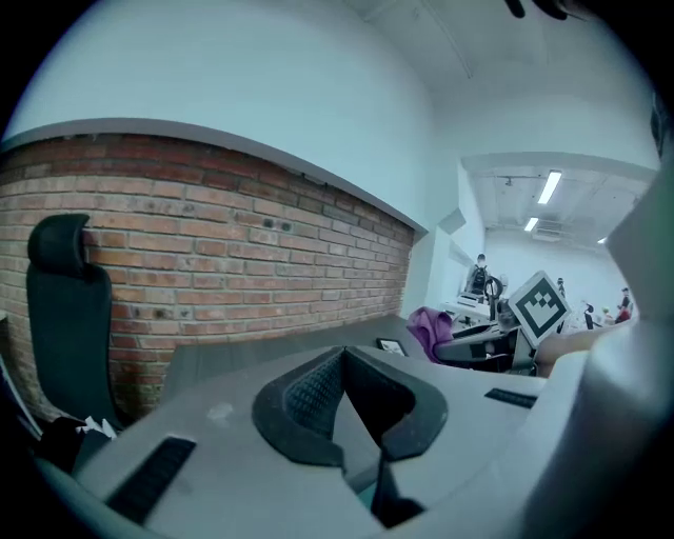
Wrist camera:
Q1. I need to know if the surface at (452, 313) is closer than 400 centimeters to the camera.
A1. Yes

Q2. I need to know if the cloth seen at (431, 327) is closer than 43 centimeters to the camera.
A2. Yes

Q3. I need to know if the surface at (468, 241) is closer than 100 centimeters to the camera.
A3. No

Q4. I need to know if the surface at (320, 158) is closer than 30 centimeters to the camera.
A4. No

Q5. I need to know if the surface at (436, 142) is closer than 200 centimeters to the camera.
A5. Yes

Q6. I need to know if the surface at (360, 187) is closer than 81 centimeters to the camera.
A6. Yes

